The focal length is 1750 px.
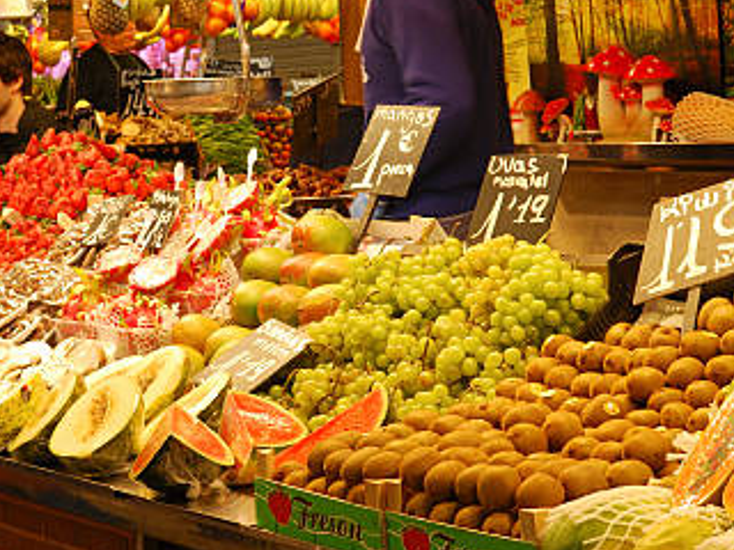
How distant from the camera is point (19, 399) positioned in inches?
147

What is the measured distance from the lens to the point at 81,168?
524 cm

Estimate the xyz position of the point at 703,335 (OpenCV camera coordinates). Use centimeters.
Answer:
(53, 10, 277)

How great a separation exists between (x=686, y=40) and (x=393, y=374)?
3.23 m

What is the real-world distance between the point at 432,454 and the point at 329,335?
2.82 feet

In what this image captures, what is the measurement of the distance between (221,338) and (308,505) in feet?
3.67

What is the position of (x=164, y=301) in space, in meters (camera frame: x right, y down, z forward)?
(-0.49, 0.06, 4.26)

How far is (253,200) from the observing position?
14.7ft

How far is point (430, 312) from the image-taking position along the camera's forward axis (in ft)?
11.0

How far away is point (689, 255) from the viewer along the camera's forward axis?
9.72 ft

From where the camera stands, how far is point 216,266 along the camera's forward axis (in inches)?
170

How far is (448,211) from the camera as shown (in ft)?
14.5

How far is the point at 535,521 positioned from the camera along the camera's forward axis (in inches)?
90.6

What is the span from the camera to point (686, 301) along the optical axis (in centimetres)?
306

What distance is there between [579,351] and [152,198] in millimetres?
1984

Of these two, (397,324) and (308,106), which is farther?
(308,106)

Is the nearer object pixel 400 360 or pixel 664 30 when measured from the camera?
pixel 400 360

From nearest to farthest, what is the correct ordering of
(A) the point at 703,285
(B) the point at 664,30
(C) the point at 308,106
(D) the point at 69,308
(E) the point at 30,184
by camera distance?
(A) the point at 703,285 → (D) the point at 69,308 → (E) the point at 30,184 → (B) the point at 664,30 → (C) the point at 308,106

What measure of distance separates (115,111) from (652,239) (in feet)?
20.1

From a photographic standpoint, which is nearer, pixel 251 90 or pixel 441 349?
pixel 441 349

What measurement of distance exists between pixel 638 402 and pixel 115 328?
1641 mm

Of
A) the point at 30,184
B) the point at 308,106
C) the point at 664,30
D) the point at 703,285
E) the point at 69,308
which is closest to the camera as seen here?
the point at 703,285

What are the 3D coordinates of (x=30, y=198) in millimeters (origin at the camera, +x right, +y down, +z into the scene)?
(-979, -224, 5161)
